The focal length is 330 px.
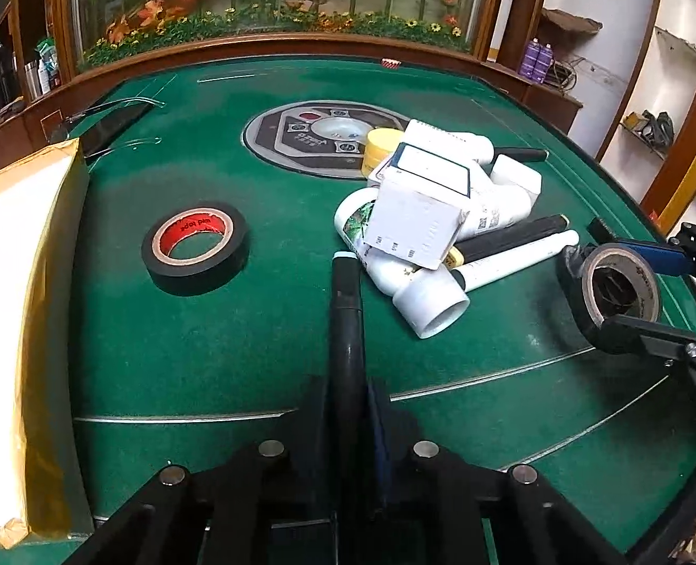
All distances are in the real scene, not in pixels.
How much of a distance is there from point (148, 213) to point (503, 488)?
9.53 inches

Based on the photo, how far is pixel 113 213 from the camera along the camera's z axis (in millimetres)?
191

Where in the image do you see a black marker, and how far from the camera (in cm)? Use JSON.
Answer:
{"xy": [346, 318], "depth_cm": 13.5}

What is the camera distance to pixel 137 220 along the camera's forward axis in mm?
187

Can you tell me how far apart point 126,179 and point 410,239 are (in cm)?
24.4

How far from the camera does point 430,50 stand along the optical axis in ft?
3.504

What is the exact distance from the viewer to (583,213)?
0.271 meters

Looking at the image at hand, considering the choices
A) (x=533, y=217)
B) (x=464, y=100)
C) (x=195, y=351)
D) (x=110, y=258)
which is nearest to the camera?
(x=195, y=351)

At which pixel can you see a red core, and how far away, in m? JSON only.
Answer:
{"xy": [196, 246], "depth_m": 0.176}

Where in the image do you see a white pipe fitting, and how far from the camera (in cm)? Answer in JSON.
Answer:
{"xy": [433, 307], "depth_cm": 13.3}

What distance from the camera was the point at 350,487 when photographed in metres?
0.091

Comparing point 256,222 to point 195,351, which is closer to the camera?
point 195,351

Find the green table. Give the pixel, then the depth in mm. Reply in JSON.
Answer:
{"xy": [243, 349], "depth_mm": 137}

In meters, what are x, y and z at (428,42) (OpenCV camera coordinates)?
(0.350, -1.053, 1.095)

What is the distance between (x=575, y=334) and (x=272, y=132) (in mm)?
302

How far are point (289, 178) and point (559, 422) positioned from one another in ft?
0.765

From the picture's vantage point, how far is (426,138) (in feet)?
0.472

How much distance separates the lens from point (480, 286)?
179 millimetres

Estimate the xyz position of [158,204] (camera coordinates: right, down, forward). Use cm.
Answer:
(-13.6, -5.8, 20.0)

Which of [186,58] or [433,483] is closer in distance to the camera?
[433,483]

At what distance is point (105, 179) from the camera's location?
8.65 inches

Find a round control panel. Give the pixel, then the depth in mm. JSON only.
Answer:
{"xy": [307, 138], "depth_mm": 276}
